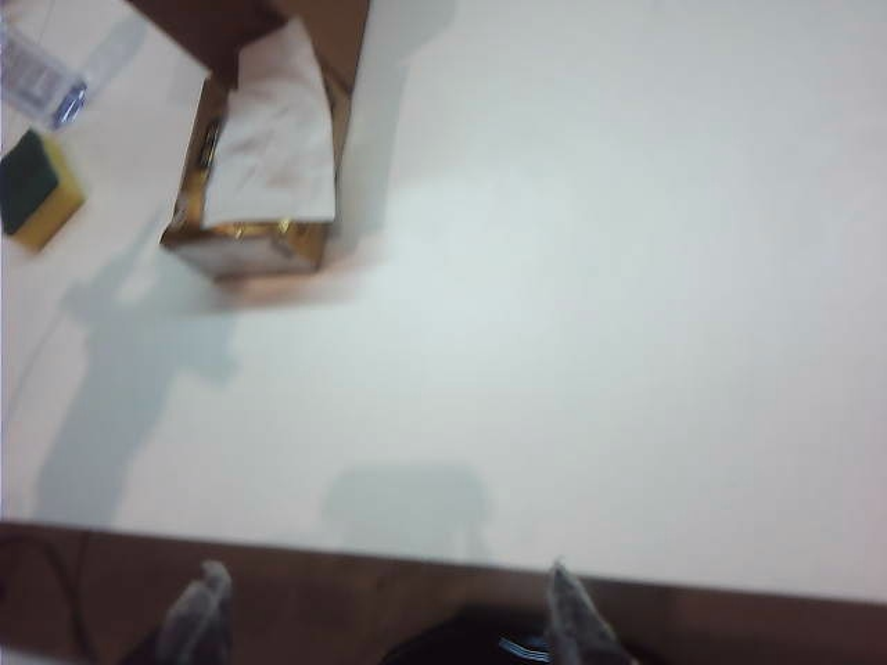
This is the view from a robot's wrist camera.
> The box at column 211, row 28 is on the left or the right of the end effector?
Should be left.
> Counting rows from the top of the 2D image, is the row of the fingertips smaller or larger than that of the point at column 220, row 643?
The row number is smaller for the fingertips.
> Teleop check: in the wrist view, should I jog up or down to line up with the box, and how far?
You need 33 mm up.
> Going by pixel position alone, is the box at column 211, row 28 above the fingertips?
Yes.
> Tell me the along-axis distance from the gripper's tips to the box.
Approx. 402 mm.
